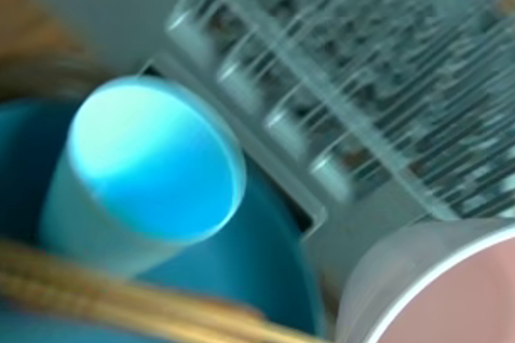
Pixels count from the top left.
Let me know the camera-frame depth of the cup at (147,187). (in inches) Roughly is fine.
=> about 11 in
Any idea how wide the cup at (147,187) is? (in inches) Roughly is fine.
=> about 3 in
